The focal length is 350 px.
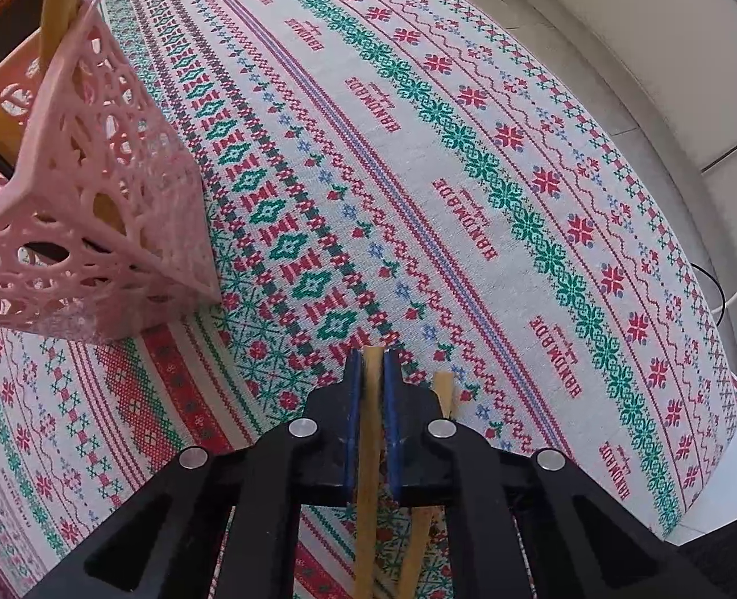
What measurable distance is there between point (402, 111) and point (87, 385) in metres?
0.198

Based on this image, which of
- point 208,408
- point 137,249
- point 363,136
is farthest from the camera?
point 363,136

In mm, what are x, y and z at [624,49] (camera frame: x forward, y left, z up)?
(375, -462, 439)

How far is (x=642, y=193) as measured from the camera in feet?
0.483

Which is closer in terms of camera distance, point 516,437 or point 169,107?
point 516,437

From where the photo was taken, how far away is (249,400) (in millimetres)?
124

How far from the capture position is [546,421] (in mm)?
126

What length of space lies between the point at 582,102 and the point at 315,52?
1.871 ft

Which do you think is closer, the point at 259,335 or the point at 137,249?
the point at 137,249

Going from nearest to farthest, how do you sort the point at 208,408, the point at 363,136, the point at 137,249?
1. the point at 137,249
2. the point at 208,408
3. the point at 363,136

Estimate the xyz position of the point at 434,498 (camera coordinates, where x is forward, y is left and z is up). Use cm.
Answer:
(6.9, -1.5, -4.5)

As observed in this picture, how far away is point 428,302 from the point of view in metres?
0.133

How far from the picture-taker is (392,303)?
13.3cm

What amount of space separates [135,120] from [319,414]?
0.099 m

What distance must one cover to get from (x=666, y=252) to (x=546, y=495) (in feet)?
0.547

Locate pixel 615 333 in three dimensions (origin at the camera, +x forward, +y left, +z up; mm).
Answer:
(134, -115, -18)

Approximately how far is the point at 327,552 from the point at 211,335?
100 millimetres

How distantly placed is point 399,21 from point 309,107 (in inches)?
3.53

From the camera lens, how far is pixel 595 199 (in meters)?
0.144

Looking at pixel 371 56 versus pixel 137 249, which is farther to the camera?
pixel 371 56

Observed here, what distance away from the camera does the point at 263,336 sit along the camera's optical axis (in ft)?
0.420

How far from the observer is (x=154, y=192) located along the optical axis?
85 mm

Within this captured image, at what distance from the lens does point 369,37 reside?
0.157 metres
